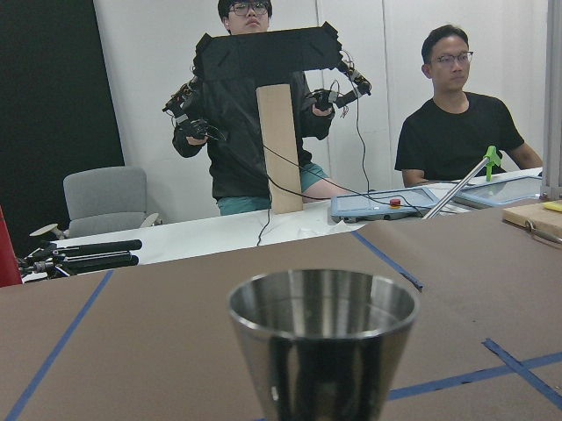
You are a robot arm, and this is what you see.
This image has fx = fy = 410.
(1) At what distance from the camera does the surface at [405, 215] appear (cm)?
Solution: Close to 107.9 cm.
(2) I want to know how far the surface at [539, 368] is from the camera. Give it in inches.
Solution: Close to 12.5 in.
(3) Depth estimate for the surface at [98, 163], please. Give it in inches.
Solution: Estimated at 89.5 in.
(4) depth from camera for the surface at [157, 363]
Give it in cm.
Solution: Looks like 38.8 cm.
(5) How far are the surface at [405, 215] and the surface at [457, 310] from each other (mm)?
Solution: About 685 mm apart.
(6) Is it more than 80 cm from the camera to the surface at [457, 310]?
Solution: No
